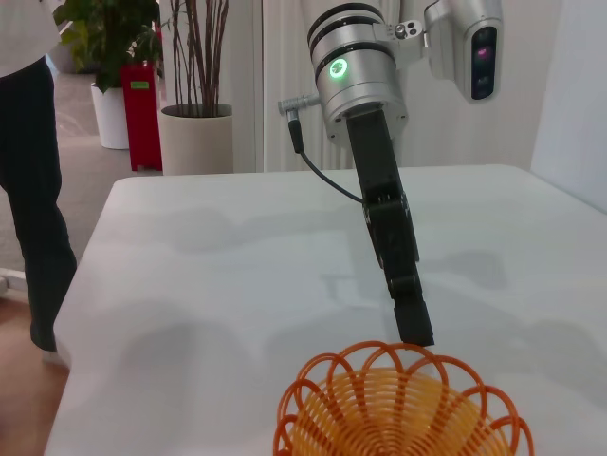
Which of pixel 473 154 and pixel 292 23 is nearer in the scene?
pixel 473 154

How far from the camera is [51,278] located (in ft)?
4.270

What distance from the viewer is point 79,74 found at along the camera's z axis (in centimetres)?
393.1

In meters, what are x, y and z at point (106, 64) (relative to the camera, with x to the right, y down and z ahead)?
(-0.858, -0.698, 2.453)

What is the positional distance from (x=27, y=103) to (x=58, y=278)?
40.7 centimetres

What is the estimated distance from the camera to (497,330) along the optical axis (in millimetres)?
448

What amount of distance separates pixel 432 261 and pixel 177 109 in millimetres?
1699

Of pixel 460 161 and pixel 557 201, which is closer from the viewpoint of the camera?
pixel 557 201

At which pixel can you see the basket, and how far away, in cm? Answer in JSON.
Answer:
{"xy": [403, 409], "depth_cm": 34.1}

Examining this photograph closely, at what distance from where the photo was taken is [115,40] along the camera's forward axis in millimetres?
2411

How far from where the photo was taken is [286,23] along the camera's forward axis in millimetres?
1537

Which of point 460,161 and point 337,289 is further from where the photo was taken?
point 460,161

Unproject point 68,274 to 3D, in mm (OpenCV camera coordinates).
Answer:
(-549, 102, 1321)

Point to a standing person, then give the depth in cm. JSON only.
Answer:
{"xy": [33, 190], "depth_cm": 119.5}

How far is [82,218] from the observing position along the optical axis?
2.111 m

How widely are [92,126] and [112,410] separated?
3.369m

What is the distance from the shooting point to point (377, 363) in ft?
1.326

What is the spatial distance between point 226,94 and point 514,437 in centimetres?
185.2

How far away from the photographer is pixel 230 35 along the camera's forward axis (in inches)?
75.11
